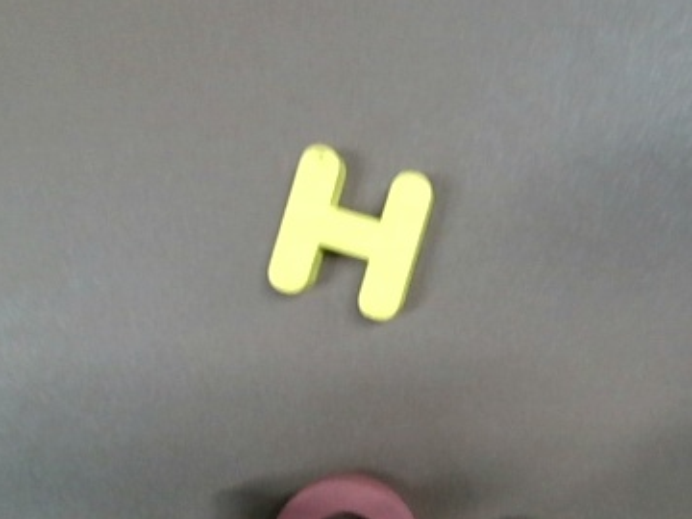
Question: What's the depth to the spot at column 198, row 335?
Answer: 17cm

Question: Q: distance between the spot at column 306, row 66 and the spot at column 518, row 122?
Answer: 5cm

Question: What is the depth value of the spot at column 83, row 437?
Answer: 18cm

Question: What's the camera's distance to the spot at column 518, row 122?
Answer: 16cm

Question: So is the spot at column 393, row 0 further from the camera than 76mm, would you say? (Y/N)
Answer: Y

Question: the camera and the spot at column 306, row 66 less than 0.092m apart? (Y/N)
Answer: N

